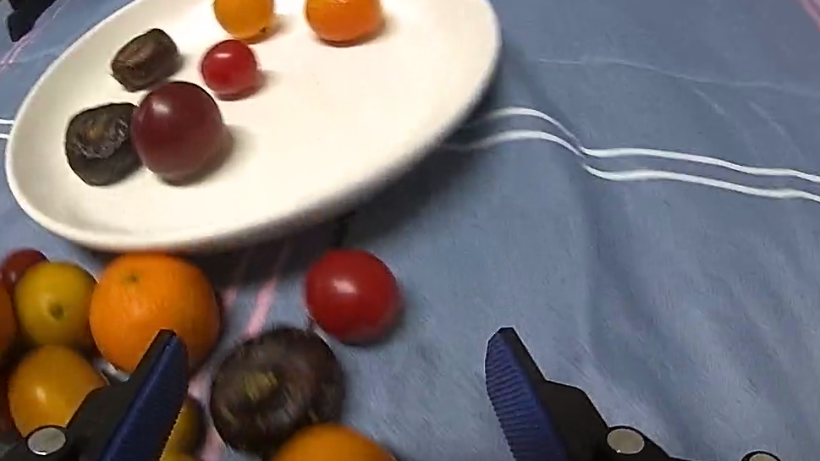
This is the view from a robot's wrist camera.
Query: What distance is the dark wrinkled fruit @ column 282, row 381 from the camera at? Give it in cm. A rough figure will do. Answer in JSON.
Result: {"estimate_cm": 14}
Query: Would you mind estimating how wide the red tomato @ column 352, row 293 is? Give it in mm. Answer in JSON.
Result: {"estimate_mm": 29}
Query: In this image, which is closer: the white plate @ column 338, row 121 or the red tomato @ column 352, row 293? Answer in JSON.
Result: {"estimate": "red tomato"}
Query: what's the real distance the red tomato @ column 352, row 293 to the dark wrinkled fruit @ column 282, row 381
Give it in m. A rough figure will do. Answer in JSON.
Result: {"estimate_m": 0.03}
